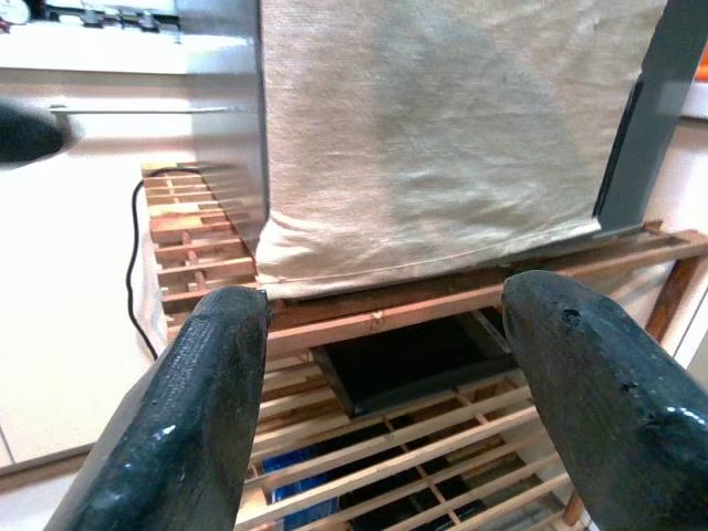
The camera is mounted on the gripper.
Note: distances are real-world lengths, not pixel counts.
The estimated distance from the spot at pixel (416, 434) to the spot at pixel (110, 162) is 58.9 centimeters.
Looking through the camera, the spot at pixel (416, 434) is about 48.4 centimeters away.
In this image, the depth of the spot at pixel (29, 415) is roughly 79.7 centimeters.
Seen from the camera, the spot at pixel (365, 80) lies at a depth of 27.7 centimeters.
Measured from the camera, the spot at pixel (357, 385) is 49.8 centimeters away.
